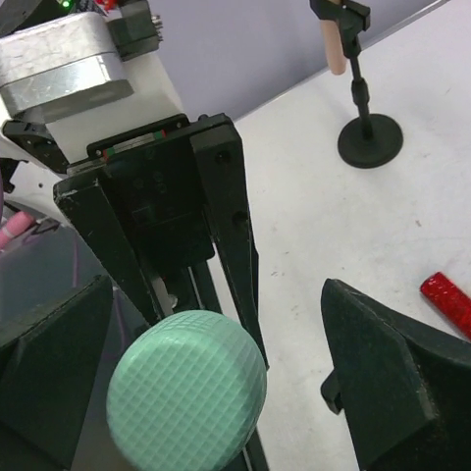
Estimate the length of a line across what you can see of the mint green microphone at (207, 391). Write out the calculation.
Actual size ≈ 4.0 cm
Edge pixels: (108, 391), (265, 391)
Apparent size = 265 - 108 = 157 px
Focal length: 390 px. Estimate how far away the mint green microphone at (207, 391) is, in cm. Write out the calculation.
Distance from the camera = focal length × actual size / apparent size = 390 × 4.0 / 157 = 9.9 cm
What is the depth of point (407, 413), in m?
0.081
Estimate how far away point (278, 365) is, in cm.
58.9
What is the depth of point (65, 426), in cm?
10.4
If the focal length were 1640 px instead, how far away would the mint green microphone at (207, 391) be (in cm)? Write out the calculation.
Distance from the camera = focal length × actual size / apparent size = 1640 × 4.0 / 157 = 41.8 cm
